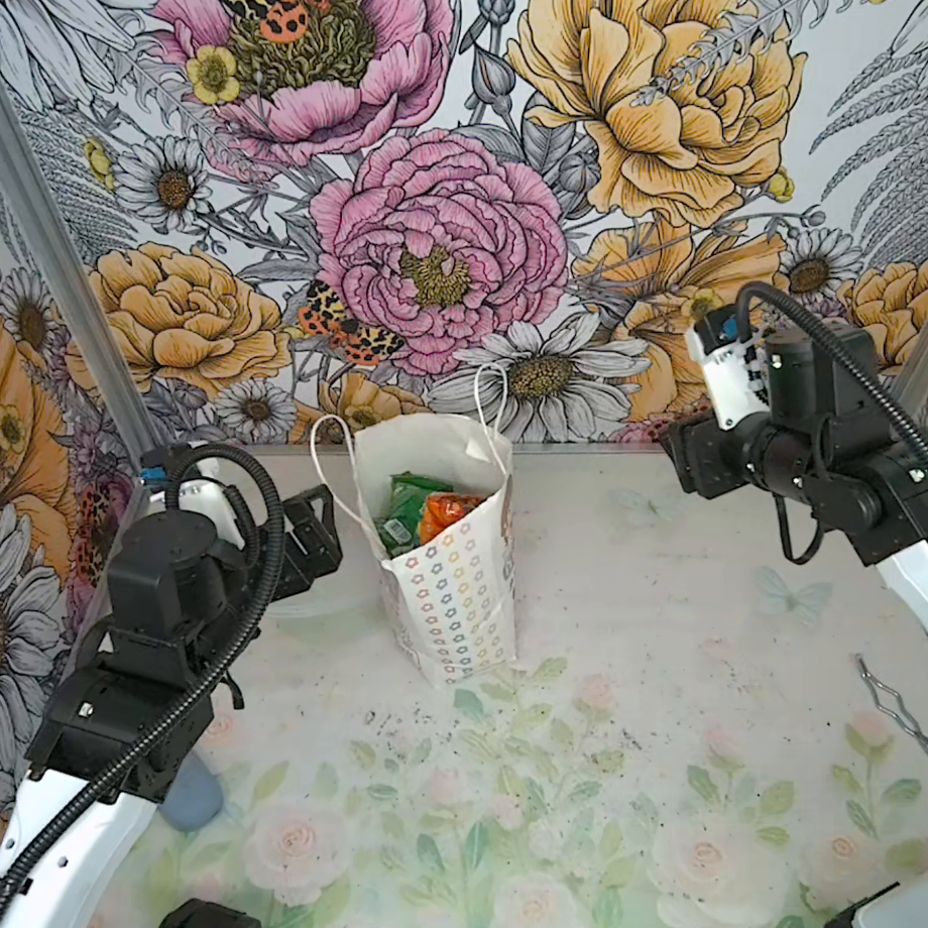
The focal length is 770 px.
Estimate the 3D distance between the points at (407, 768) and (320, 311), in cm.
62.8
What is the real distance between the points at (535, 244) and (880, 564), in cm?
67.7
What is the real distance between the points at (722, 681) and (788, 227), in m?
0.592
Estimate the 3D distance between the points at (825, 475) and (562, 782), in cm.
53.6
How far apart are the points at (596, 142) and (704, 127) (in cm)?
12.6
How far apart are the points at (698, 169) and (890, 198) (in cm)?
25.1
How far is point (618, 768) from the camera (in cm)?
90.7
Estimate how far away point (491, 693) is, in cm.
96.6
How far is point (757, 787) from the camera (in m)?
0.892
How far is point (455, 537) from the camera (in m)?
0.799
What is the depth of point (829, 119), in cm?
89.3
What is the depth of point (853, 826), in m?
0.864
